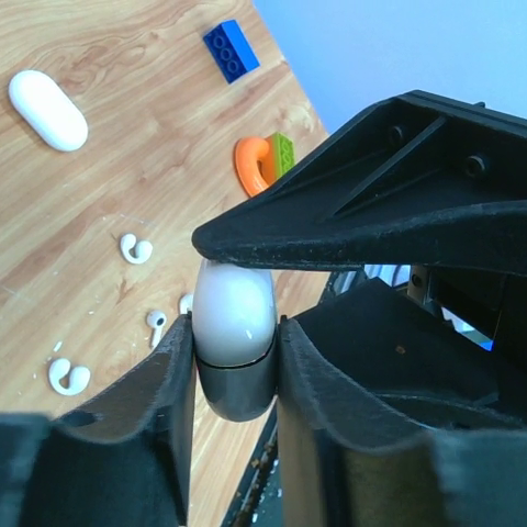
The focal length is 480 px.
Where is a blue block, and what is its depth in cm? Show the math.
Location: (230, 48)
Edge pixels: (215, 59), (246, 41)
Size in the image = √((246 - 215)² + (59 - 41)²) = 36 px
True size ≈ 4.3 cm
Depth = focal length × true size / size in the image = 480 × 4.3 / 36 = 57.3 cm
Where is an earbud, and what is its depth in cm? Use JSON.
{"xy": [130, 244], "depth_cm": 40.6}
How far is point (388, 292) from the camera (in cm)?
18.7
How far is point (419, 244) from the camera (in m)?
0.113
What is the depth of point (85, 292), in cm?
36.8
